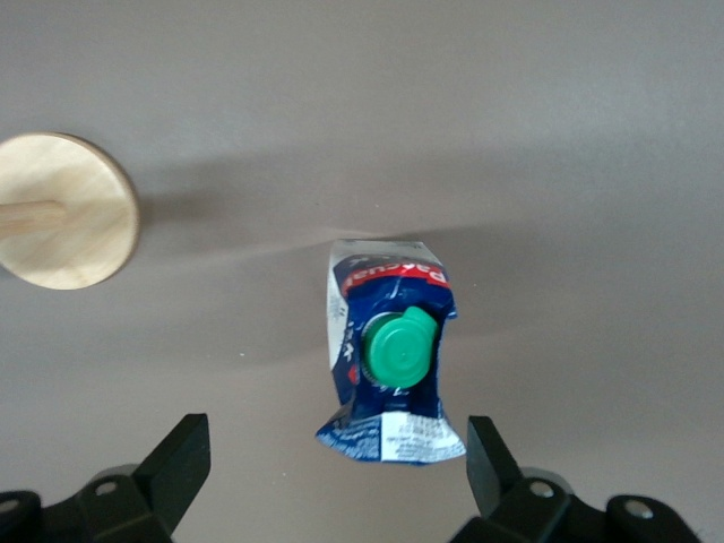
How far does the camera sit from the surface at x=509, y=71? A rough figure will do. Roughly 34 cm.
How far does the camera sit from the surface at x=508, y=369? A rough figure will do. Roughly 41 cm.
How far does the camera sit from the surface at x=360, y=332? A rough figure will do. Roughly 19 cm.
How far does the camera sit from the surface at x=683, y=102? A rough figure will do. Roughly 36 cm.
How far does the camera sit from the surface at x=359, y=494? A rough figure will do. Roughly 43 cm.
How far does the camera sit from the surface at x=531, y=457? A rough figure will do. Roughly 43 cm.
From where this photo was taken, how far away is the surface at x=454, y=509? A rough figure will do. Roughly 44 cm.
